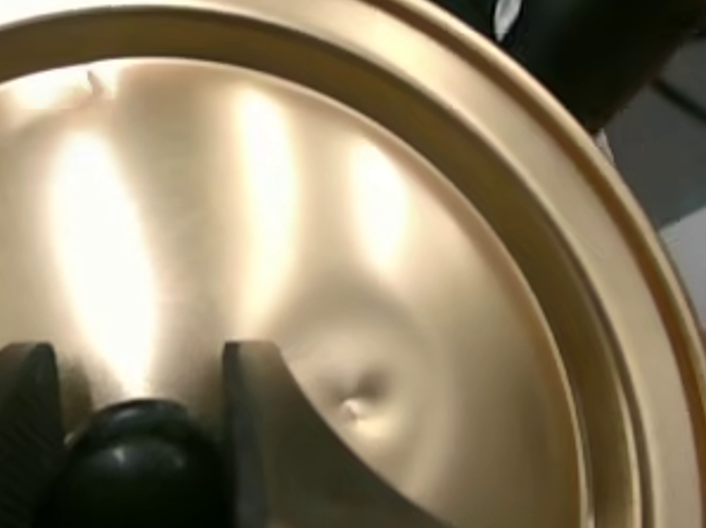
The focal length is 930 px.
What's the length of the vector from pixel (418, 382) to the round golden metal lid at (176, 171)?
A: 5.1 cm
B: 7.5 cm
C: 11.1 cm
A
What's the distance from my viewpoint to the round golden metal lid at (176, 171)?
A: 9.6 cm
B: 14.7 cm
B
what depth is pixel (418, 382) at
A: 15.1 cm
B: 28.1 cm
A
What is the distance between the camera and pixel (290, 41)?
A: 31.6 cm
B: 14.4 cm
B
Give me the range from the camera to pixel (17, 129).
A: 5.3 cm
B: 14.3 cm
C: 23.6 cm
D: 8.7 cm
B
